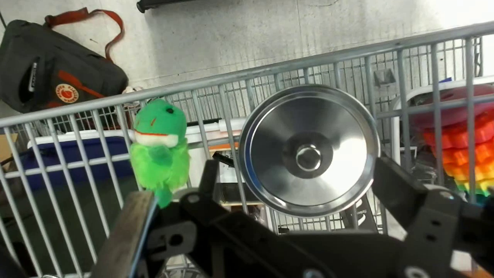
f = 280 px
how wide the lid @ 309,138 is? (in cm) Digits only. 11
How far off is the lid @ 309,138 from whoever took this picture? (in cm) Digits only. 21
